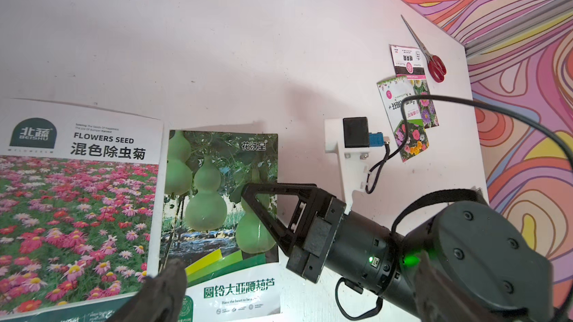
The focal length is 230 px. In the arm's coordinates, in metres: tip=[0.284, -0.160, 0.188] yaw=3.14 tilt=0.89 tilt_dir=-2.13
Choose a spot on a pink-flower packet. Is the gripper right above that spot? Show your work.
Pink-flower packet: pixel (62, 218)
Where the gripper would land: (204, 234)
Error right in the image ≈ -0.109 m
Error up in the image ≈ 0.018 m
Image right, in the arm's axes = (cos(yaw), sin(yaw)) = (cos(3.14), sin(3.14)) = (-1.000, 0.002)
Image up, in the arm's axes = (-sin(yaw), cos(yaw)) = (-0.002, -1.000)
Move = error right × image right + error up × image up = -0.109 × (-1.000, 0.002) + 0.018 × (-0.002, -1.000) = (0.109, -0.018) m
Target = tip + move = (0.284, -0.160) + (0.109, -0.018) = (0.393, -0.178) m
Distance to move = √(0.109² + (-0.018)²) = 0.110 m
Lined up (within 0.02 m)? 0.110 ≥ 0.02, so no
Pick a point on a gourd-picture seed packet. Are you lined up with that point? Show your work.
Gourd-picture seed packet: pixel (215, 211)
Where the gripper would land: (204, 234)
Error right in the image ≈ 0.009 m
Error up in the image ≈ 0.021 m
Image right, in the arm's axes = (cos(yaw), sin(yaw)) = (cos(3.14), sin(3.14)) = (-1.000, 0.002)
Image up, in the arm's axes = (-sin(yaw), cos(yaw)) = (-0.002, -1.000)
Move = error right × image right + error up × image up = 0.009 × (-1.000, 0.002) + 0.021 × (-0.002, -1.000) = (-0.009, -0.021) m
Target = tip + move = (0.284, -0.160) + (-0.009, -0.021) = (0.275, -0.181) m
Distance to move = √((-0.009)² + (-0.021)²) = 0.023 m
Lined up (within 0.02 m)? 0.023 ≥ 0.02, so no
